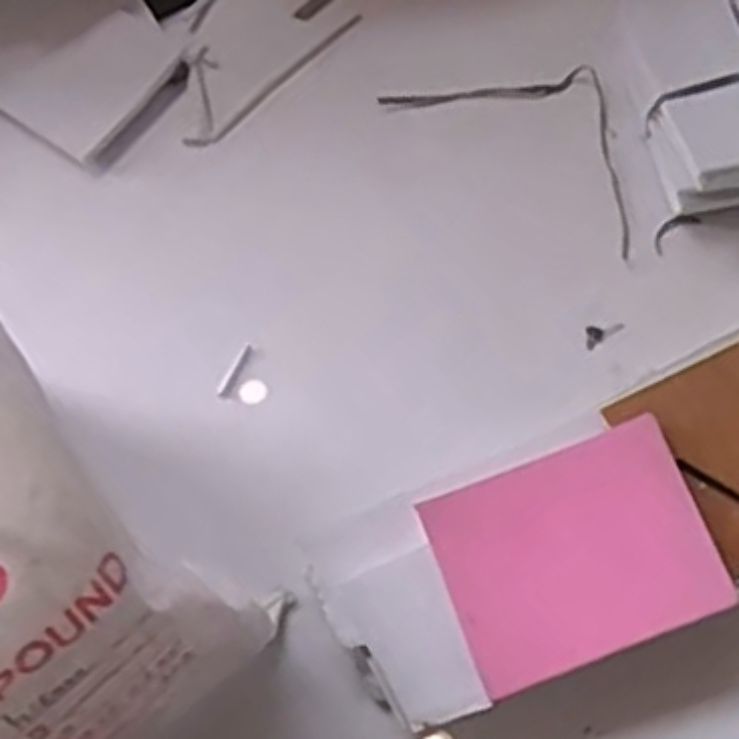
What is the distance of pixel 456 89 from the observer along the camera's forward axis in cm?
151.4

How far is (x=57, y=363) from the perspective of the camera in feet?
4.282

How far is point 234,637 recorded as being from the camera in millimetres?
1088

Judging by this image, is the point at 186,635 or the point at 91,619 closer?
the point at 91,619

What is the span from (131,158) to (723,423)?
789 millimetres

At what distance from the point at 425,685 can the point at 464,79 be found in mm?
784

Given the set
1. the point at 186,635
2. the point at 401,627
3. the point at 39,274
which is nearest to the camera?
the point at 186,635

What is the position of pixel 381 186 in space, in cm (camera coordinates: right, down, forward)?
(1.8, -22.6, 145.8)

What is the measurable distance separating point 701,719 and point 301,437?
53.6 cm

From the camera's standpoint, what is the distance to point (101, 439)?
1.310 meters

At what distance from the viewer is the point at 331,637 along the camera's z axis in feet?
3.916

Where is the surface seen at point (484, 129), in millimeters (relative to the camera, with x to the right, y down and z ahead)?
(147, -303, 1479)

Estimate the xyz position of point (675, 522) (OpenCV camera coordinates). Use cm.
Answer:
(30.5, 15.3, 113.8)

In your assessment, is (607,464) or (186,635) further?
(607,464)

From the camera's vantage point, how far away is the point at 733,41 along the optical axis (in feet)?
4.691

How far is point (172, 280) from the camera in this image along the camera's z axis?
138.2 cm

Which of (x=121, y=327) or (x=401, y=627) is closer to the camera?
(x=401, y=627)

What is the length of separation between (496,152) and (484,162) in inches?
0.80

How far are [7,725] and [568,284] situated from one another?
79.7 centimetres

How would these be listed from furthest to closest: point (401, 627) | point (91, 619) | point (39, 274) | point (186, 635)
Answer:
1. point (39, 274)
2. point (401, 627)
3. point (186, 635)
4. point (91, 619)

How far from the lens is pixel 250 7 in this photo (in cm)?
160.4

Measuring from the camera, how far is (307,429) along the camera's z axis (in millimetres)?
1354

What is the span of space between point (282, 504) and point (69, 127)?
21.43 inches
